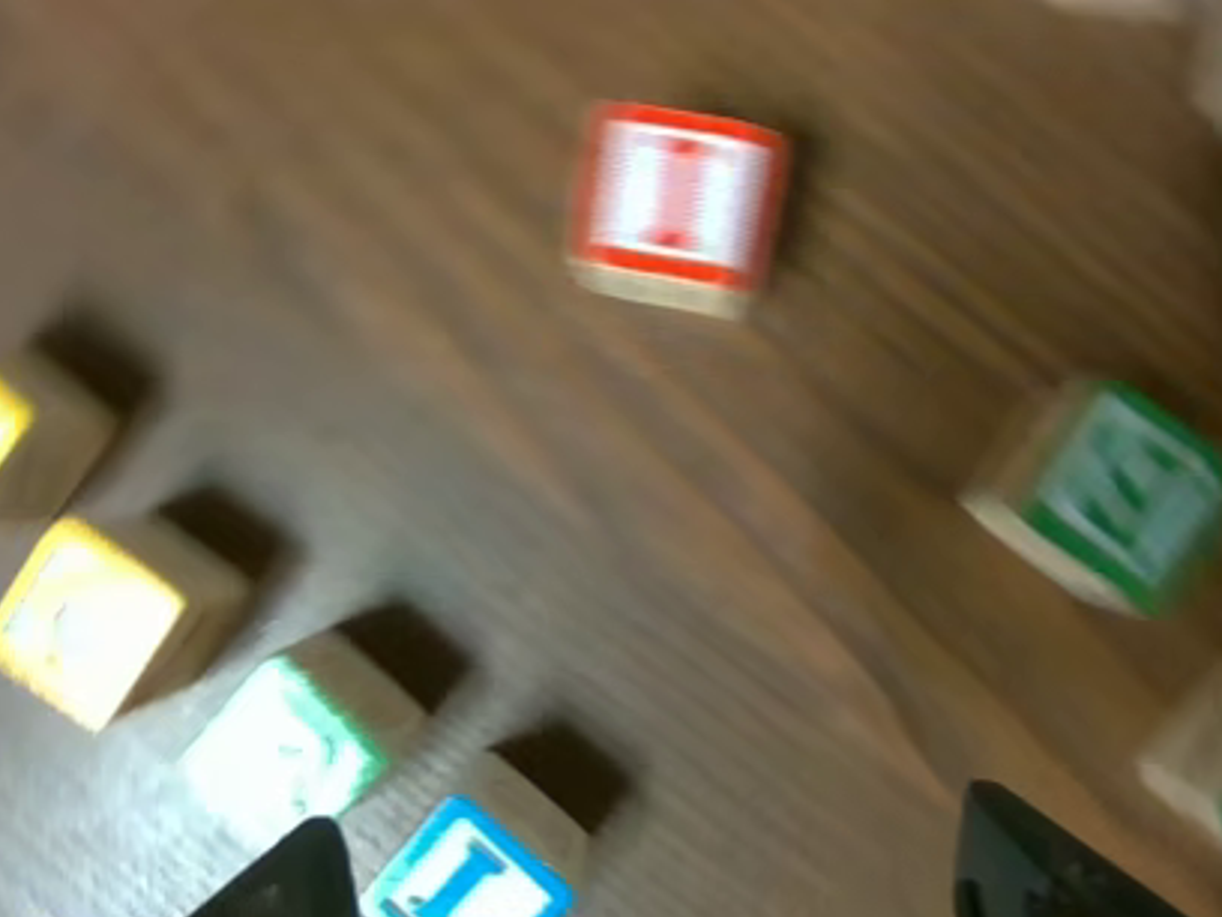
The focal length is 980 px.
The width of the yellow cube at 121,606 is 3.8 centimetres.
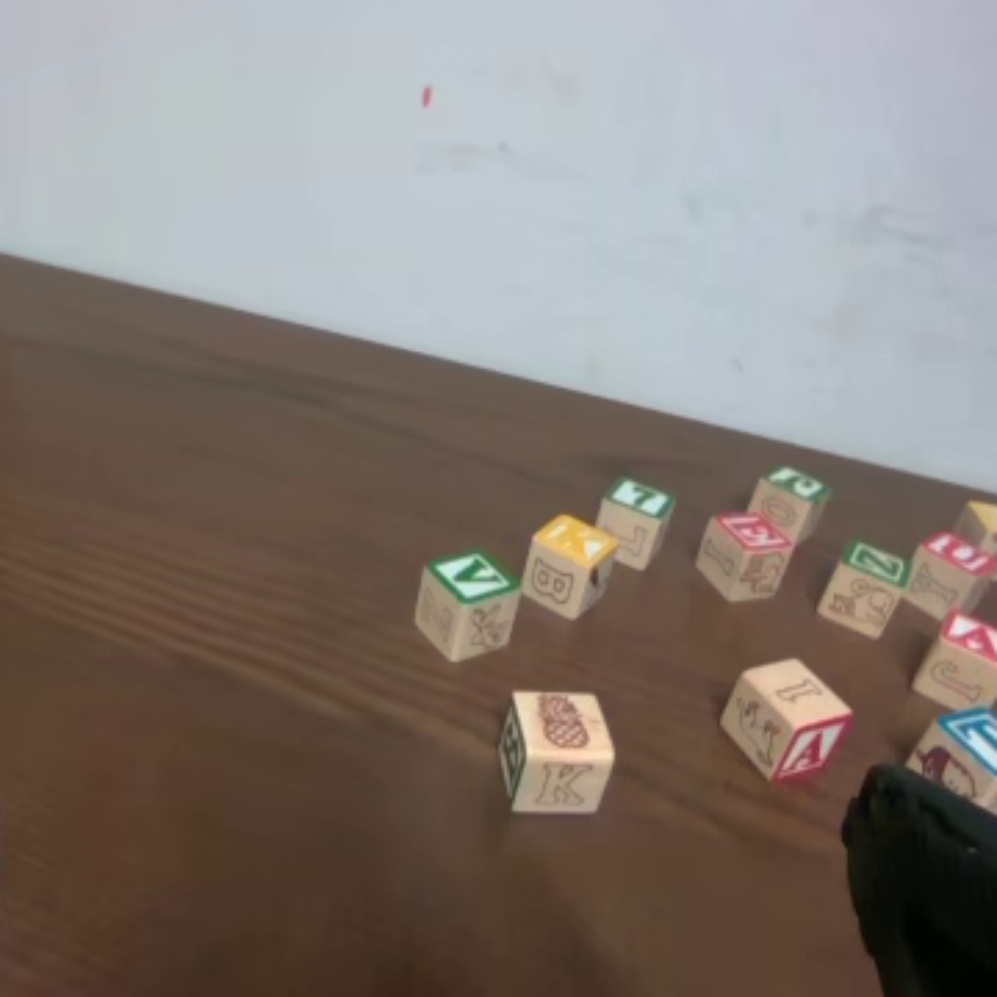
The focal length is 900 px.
The width of the fish-picture cube at 558,751 is 3.9 centimetres.
